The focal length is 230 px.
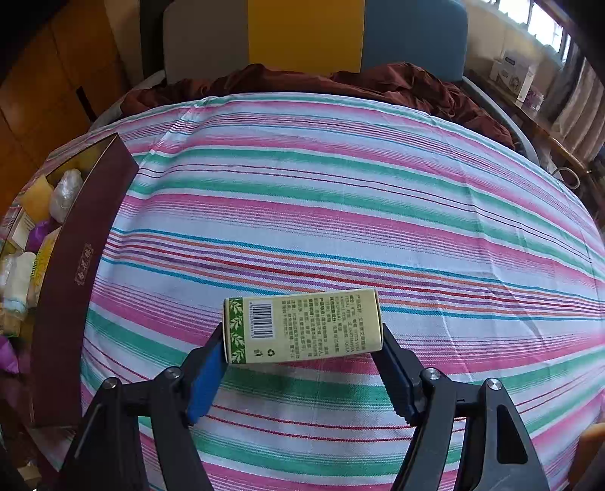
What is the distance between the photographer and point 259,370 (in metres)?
0.12

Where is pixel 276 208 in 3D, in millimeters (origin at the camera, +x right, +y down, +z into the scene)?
(-18, -40, 165)

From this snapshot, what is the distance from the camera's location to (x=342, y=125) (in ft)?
0.71

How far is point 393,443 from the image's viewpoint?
9.4 centimetres

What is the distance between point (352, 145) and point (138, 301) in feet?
0.74

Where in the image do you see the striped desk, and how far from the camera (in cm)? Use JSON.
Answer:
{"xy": [340, 188], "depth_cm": 17.4}

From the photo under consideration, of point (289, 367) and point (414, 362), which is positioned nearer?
point (414, 362)

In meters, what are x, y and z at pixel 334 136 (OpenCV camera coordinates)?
(0.034, -0.128, 0.208)

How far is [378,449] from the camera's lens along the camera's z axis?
93mm

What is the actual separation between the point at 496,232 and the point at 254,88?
361mm

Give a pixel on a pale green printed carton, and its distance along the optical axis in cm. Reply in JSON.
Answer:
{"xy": [302, 326], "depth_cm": 9.5}

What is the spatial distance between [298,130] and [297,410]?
240 millimetres

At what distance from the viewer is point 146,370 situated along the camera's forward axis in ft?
0.36

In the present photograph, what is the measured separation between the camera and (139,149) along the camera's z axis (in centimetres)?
21.8

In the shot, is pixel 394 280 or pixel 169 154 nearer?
pixel 394 280

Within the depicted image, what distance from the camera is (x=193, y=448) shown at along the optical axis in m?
0.04

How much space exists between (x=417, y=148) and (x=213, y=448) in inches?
12.10

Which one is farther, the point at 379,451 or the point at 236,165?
the point at 236,165

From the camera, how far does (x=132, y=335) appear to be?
120 mm
